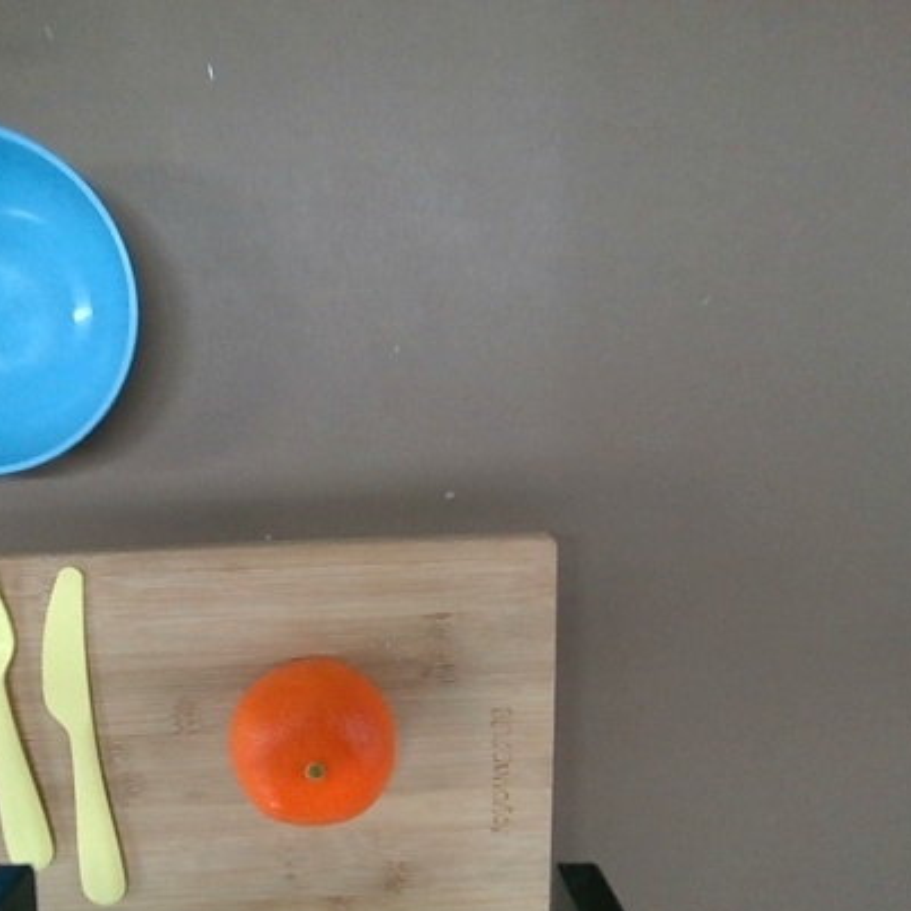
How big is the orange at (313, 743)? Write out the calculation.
Actual size ≈ 7.2 cm
Endpoints: (313, 658), (313, 823)
Size in the image = 823 - 658 = 165 px
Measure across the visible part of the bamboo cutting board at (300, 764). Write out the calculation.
Actual size ≈ 25.3 cm
Endpoints: (40, 776), (550, 753)
Size in the image = √((550 - 40)² + (776 - 753)²) = 511 px
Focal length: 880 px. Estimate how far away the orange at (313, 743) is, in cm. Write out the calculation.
Depth = focal length · actual size / size in the image = 880 · 7.2 / 165 = 38.4 cm
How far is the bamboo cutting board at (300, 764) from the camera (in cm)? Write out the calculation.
Depth = focal length · actual size / size in the image = 880 · 25.3 / 511 = 43.6 cm
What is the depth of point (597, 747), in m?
0.452
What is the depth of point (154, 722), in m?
0.426
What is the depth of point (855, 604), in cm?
44.0
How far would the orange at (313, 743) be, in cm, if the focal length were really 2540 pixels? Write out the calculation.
Depth = focal length · actual size / size in the image = 2540 · 7.2 / 165 = 110.8 cm
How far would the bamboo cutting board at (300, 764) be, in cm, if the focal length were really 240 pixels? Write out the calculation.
Depth = focal length · actual size / size in the image = 240 · 25.3 / 511 = 11.9 cm
